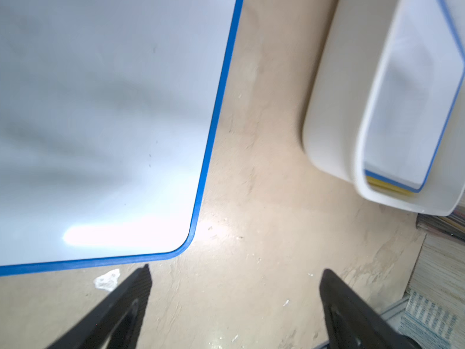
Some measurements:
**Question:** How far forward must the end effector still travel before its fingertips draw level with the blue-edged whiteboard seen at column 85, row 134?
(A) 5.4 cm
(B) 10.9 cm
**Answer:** A

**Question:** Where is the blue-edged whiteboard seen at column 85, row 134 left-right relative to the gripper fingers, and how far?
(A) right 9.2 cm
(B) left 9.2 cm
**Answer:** B

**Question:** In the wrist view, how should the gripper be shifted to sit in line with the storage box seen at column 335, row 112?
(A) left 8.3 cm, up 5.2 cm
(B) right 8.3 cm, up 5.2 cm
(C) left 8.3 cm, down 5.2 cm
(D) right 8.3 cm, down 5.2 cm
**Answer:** B

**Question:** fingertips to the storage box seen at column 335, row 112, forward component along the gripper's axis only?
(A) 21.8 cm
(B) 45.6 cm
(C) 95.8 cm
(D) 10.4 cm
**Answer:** D

